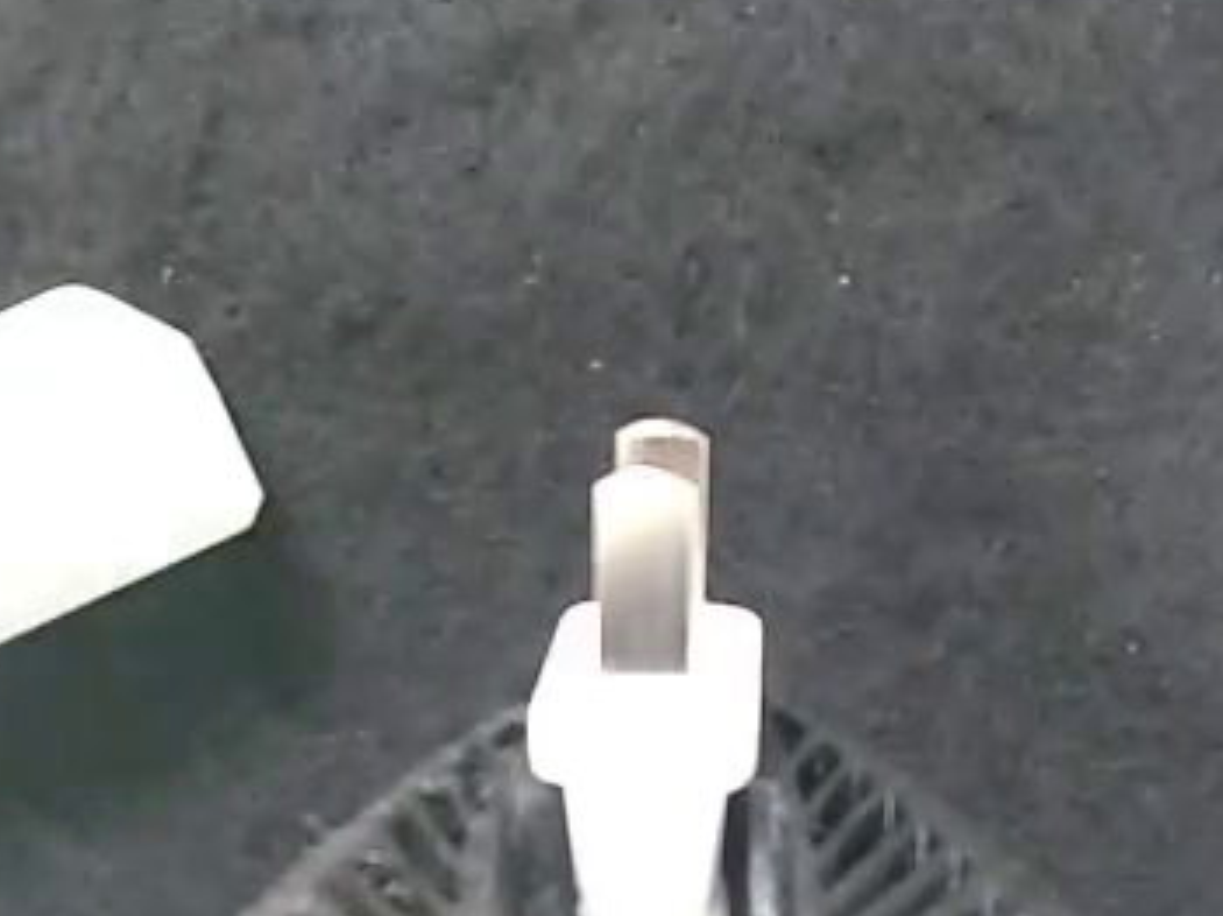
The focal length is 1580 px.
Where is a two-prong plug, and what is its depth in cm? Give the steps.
Position in the image: (651, 739)
Endpoints: (532, 767), (733, 794)
Apparent size = sqrt((733 - 532)**2 + (794 - 767)**2) = 203 px
Physical size ~ 1.5 cm
Distance from the camera = focal length * physical size / apparent size = 1580 * 1.5 / 203 = 11.7 cm
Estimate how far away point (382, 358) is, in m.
0.154
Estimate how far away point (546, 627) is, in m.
0.155
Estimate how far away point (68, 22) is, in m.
0.151
